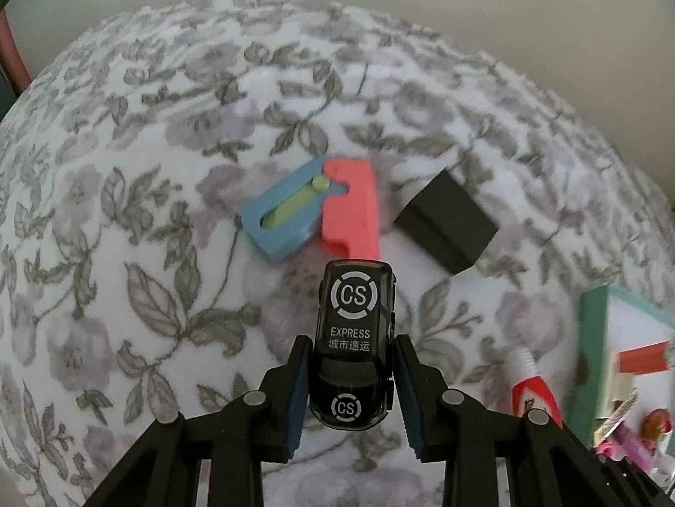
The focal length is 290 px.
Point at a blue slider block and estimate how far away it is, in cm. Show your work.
Location: (283, 218)
Edge pixels: (252, 240), (336, 183)
Size in the image = √((336 - 252)² + (240 - 183)²) = 102 px
Real size ≈ 5.5 cm
Distance = focal length × real size / size in the image = 290 × 5.5 / 102 = 15.6 cm
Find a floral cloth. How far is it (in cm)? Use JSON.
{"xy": [126, 302], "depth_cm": 13.5}
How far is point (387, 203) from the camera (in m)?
0.176
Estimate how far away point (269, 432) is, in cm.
6.8
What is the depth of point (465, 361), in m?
0.154
